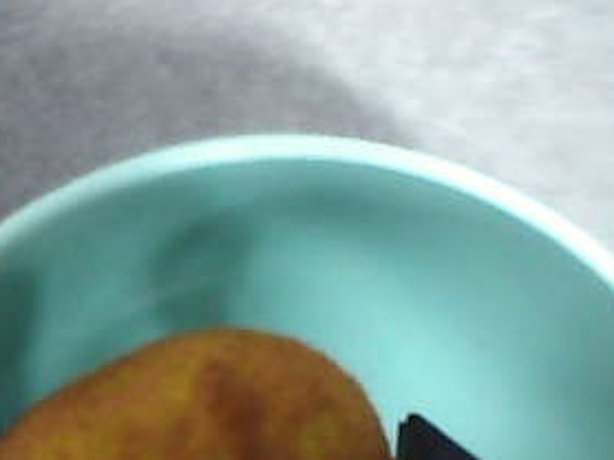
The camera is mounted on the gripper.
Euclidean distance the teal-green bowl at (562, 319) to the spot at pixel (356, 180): 0.03 metres.
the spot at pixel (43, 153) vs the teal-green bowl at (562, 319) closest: The teal-green bowl at (562, 319).
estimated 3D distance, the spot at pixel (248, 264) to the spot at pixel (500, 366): 0.04 metres.
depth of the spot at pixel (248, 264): 0.16 metres.
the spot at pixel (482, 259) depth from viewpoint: 0.14 metres.
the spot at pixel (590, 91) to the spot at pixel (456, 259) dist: 0.06 metres.
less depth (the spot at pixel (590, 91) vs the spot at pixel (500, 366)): The spot at pixel (500, 366).
